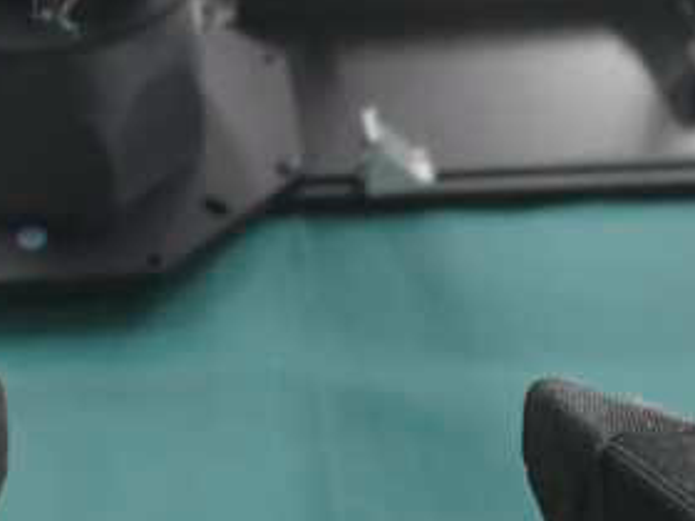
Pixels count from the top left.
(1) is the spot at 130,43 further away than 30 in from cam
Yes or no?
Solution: No.
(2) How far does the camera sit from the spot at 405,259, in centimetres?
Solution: 63.4
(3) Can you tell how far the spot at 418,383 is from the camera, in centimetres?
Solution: 58.1
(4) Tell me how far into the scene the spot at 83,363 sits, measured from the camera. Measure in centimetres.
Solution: 57.8
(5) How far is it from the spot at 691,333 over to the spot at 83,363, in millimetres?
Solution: 232
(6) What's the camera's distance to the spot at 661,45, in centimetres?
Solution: 76.7
